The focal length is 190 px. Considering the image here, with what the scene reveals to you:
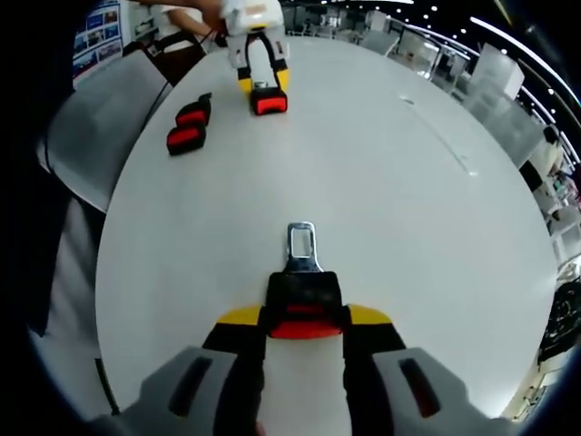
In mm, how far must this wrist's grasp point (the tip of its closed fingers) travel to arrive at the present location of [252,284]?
45

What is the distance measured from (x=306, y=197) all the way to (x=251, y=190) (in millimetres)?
56

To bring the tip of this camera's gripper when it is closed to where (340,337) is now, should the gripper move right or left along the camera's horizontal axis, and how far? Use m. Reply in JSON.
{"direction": "right", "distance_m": 0.030}

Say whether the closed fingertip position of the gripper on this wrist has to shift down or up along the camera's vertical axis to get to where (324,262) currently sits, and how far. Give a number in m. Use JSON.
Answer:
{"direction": "up", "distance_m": 0.029}

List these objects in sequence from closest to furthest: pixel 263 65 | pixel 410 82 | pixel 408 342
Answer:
pixel 408 342 → pixel 263 65 → pixel 410 82

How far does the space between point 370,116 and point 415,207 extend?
0.193 meters

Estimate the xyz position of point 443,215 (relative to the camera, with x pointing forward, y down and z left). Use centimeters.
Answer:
(18.9, -0.9, -18.2)

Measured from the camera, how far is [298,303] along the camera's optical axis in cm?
11.3

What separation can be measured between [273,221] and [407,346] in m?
0.166

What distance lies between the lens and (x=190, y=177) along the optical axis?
19.3cm

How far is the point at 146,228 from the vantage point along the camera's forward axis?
15.9cm

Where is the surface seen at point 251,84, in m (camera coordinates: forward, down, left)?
(0.245, -0.223, 0.074)

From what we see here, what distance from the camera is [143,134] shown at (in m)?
0.245

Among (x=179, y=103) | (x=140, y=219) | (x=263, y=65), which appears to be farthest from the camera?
(x=263, y=65)

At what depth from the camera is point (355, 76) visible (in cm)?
41.5

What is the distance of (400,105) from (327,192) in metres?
0.352

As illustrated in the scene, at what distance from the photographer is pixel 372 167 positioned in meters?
0.215

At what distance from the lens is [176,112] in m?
0.277

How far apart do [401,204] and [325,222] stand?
94mm

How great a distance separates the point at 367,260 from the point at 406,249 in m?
0.046

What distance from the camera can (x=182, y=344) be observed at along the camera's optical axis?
11.2 cm

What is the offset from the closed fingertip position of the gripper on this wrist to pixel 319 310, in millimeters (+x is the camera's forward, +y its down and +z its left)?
(-14, -7, -10)

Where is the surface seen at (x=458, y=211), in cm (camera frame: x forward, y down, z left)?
(19.6, -1.6, -22.3)

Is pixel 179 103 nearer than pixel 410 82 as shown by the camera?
Yes

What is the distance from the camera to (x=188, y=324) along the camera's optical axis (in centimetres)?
12.2

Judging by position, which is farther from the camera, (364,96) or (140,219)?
(364,96)

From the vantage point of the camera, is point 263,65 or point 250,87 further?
point 263,65
